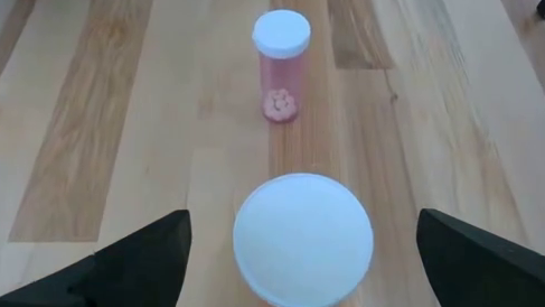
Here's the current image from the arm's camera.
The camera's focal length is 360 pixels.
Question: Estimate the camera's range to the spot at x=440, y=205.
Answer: 19.2 centimeters.

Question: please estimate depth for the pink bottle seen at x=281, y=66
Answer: 17.6 centimeters.

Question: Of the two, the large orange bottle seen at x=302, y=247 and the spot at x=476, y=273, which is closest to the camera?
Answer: The spot at x=476, y=273.

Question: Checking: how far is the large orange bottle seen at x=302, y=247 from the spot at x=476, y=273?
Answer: 4.9 centimeters.

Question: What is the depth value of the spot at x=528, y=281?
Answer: 6.5 centimeters.

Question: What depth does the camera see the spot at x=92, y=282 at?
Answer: 6.1 centimeters.

